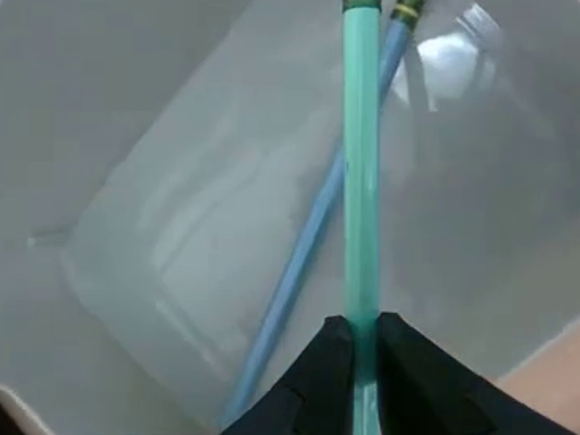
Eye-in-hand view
the spot at pixel (506, 315) distance to camera - 0.17 meters.
more remote of the spot at pixel (482, 245) and the spot at pixel (123, 196) - The spot at pixel (123, 196).
the spot at pixel (131, 288) range from camera - 0.21 meters.
